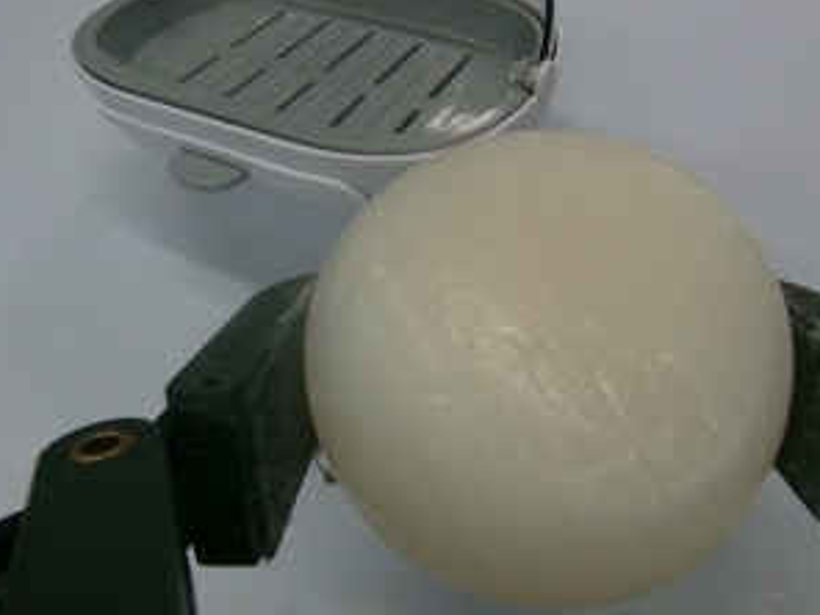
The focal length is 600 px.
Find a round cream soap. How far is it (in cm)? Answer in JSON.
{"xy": [547, 333], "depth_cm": 7.0}
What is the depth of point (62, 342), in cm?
17.6
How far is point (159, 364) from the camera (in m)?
0.17
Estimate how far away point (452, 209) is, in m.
0.08
